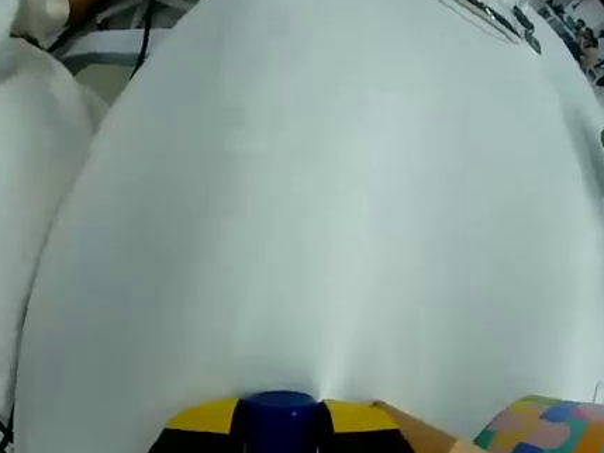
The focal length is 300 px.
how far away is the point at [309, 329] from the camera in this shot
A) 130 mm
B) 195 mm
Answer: A
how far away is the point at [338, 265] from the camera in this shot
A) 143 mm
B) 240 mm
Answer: A
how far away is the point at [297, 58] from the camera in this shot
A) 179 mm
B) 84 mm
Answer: A
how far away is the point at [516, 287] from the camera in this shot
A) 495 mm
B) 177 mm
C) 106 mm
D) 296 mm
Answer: B
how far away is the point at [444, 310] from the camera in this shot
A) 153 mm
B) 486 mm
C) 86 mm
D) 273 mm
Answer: A
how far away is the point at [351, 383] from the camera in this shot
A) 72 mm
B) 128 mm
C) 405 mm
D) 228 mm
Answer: B
